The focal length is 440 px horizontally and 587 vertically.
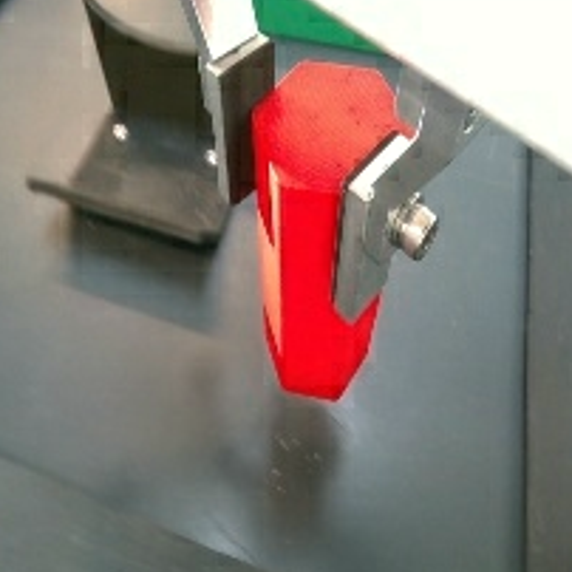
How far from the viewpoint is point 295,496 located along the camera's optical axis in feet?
0.775

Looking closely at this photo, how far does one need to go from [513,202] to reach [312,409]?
0.198 metres

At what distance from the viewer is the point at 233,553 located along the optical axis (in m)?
0.223

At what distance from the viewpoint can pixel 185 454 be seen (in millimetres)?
245

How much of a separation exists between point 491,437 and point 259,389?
13.6cm

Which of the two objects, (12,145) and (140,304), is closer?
(140,304)

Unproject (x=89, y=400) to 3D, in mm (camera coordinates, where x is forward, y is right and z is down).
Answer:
(258, -117, 51)

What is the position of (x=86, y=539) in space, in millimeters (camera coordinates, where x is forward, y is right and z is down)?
(198, -93, 89)

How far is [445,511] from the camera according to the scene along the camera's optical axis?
0.768 feet

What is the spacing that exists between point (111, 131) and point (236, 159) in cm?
24.3

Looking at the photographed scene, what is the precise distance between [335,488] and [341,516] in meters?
0.012

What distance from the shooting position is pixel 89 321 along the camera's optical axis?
0.923ft

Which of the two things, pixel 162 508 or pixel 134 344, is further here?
pixel 134 344

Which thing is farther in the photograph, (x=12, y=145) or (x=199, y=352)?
(x=12, y=145)

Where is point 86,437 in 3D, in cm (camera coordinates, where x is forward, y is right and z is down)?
(24.8, -11.5, 6.5)

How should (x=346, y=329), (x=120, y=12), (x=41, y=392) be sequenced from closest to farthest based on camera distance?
(x=346, y=329)
(x=41, y=392)
(x=120, y=12)

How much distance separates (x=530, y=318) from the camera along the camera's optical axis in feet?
0.911

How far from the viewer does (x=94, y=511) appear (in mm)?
213

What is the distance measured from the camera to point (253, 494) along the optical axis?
0.775 ft

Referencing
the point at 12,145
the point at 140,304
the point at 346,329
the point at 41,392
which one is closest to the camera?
the point at 346,329

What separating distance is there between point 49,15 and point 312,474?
410mm

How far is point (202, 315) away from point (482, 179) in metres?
0.224

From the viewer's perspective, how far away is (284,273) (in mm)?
145
